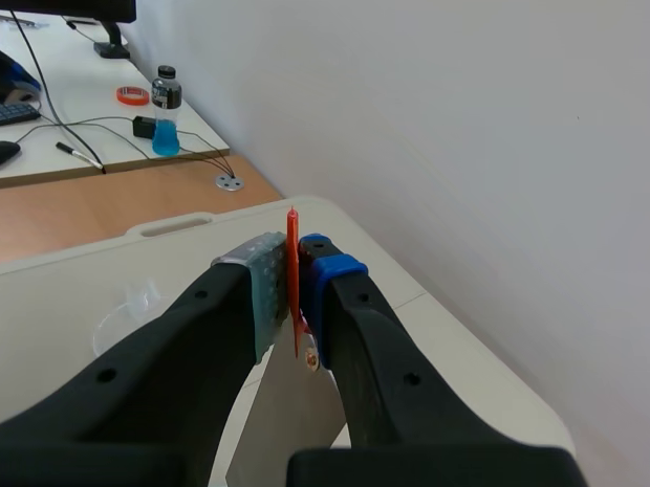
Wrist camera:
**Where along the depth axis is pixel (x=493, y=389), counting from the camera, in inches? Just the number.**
20.2

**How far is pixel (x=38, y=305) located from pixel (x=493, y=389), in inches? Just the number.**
21.4

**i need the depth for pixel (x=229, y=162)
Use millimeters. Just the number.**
1147

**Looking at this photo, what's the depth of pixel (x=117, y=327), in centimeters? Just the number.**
37.5

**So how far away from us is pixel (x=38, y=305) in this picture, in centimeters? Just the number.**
45.1

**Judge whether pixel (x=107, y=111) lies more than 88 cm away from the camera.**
Yes.

